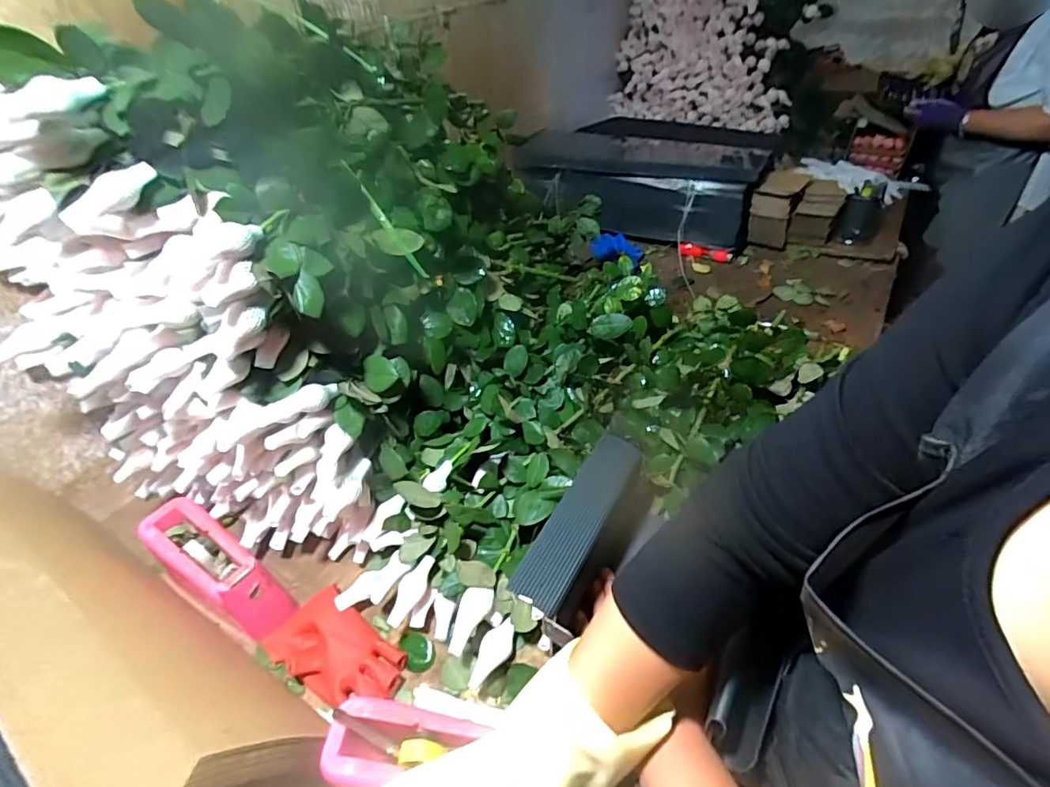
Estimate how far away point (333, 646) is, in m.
0.587
